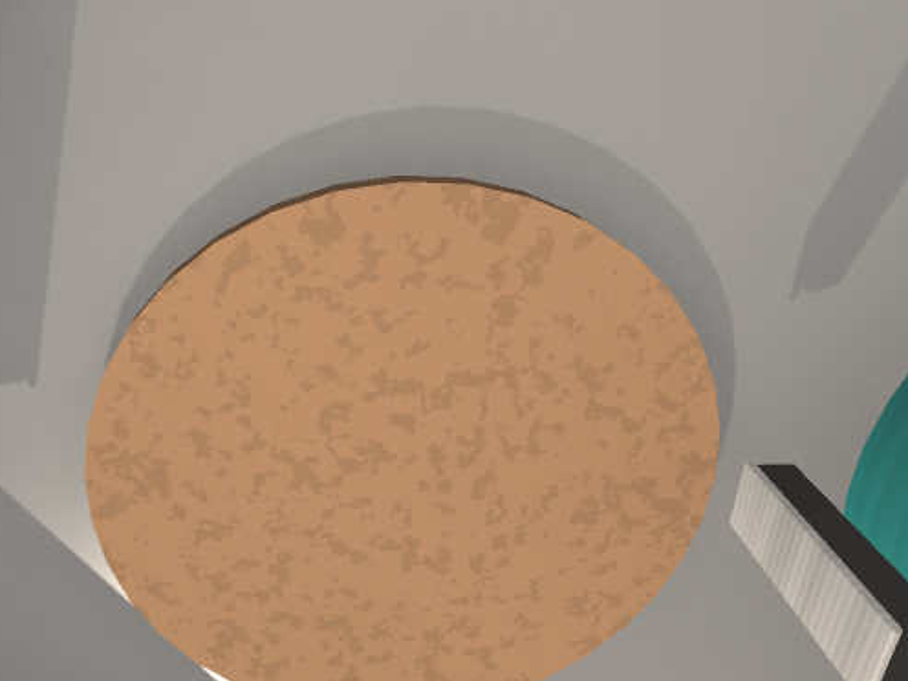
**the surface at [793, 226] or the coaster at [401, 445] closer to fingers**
coaster

